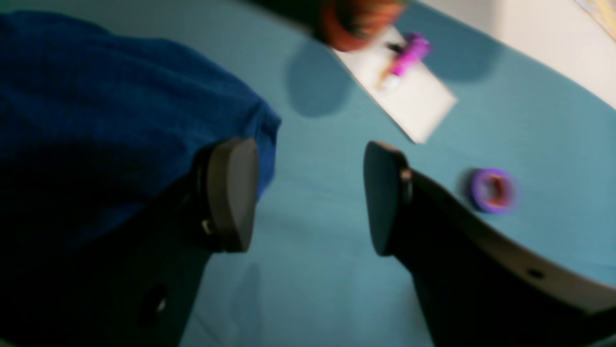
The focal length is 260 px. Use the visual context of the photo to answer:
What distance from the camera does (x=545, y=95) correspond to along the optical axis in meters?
0.350

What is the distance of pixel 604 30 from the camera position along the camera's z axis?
406 mm

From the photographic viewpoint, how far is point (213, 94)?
24.0cm

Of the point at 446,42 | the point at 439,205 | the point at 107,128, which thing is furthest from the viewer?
the point at 446,42

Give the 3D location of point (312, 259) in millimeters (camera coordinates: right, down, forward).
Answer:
(3, 80, 248)

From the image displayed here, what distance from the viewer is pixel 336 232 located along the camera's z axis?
0.257 meters

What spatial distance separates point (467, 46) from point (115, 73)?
38.4 cm

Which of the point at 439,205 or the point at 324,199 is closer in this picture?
the point at 439,205

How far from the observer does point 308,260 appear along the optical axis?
247 millimetres

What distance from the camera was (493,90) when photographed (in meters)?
0.328

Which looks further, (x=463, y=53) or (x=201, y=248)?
(x=463, y=53)

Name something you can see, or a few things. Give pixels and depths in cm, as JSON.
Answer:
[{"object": "shirt", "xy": [96, 111], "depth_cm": 21.7}]

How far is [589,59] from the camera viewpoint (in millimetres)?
385

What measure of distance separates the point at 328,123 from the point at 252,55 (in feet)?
0.327

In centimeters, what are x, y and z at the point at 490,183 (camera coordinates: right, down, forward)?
(20.7, 1.1, 29.9)

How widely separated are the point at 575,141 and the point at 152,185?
50.9 cm

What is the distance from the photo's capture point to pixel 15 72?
0.678 feet

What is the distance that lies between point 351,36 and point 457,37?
0.536ft
